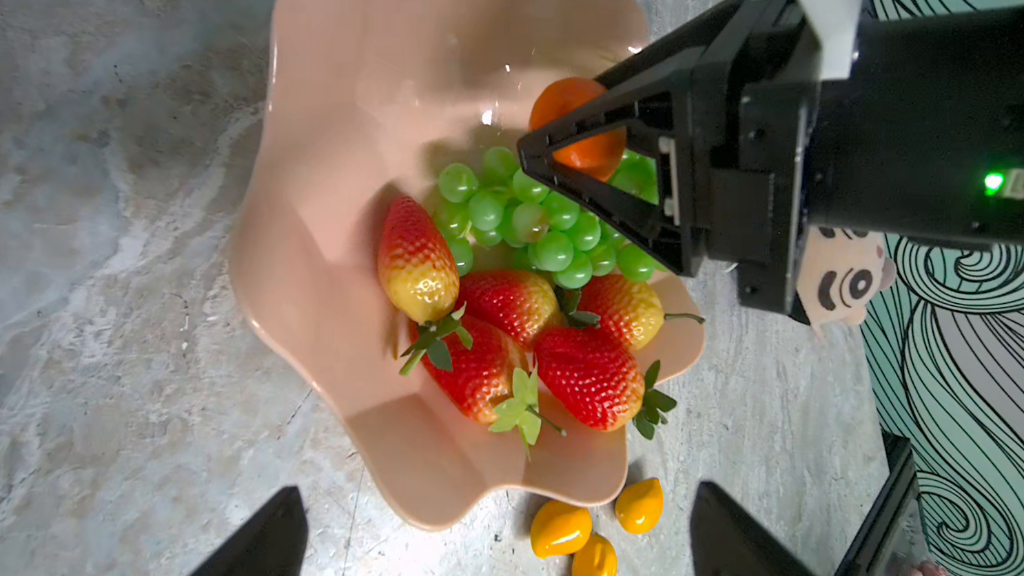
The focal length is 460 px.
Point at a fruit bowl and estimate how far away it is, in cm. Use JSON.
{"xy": [420, 51], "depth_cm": 22.6}
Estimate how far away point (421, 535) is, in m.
0.23
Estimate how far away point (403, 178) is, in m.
0.24
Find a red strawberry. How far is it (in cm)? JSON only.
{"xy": [415, 264], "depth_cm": 19.7}
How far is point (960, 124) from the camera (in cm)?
11.5
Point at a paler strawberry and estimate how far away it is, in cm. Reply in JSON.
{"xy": [622, 301], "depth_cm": 24.5}
